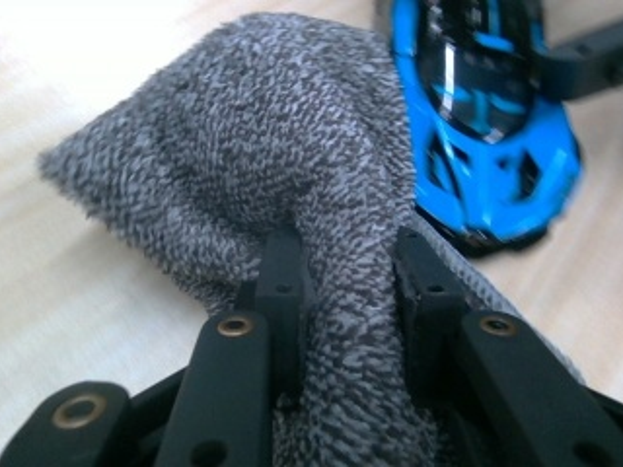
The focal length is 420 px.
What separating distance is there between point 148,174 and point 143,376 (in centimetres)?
5.5

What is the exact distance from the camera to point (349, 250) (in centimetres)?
8.1

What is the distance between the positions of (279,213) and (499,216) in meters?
0.08

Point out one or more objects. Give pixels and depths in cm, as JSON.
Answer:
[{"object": "grey cloth", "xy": [279, 176], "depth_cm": 8.8}]

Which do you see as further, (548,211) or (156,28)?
(156,28)

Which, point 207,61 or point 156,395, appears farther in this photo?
point 207,61

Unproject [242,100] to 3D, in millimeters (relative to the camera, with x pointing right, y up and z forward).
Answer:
(-15, 29, 91)

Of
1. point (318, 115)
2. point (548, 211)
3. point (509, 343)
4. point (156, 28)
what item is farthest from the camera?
point (156, 28)

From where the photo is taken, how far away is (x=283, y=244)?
88mm

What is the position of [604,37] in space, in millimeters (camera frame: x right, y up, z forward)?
(90, 60, 131)

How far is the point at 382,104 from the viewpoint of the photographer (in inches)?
3.94

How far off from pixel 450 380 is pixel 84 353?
0.09m

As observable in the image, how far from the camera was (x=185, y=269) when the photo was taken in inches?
3.77

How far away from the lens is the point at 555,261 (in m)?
0.15

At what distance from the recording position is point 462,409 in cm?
6.9

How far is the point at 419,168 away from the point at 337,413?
0.285 ft

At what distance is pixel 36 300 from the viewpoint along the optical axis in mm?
114

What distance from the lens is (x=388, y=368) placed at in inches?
2.89
